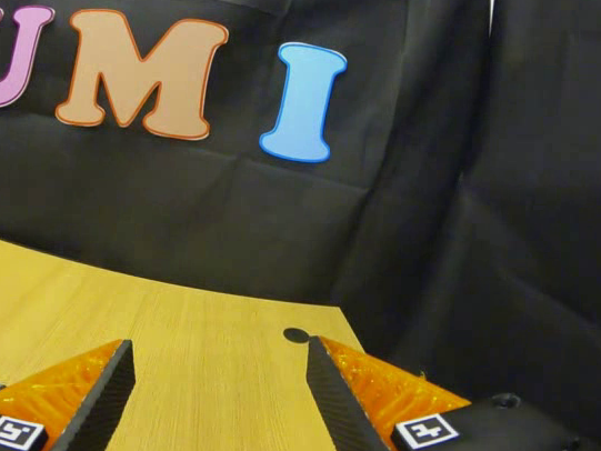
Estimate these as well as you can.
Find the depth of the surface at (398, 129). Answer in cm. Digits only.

81.3

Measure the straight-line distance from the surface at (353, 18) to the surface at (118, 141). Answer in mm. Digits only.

617

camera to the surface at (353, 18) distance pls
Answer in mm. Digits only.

716

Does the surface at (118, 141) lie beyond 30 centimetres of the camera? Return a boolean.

True

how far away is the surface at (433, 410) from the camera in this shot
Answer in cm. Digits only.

9.6

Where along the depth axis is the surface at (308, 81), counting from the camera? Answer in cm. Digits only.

72.8

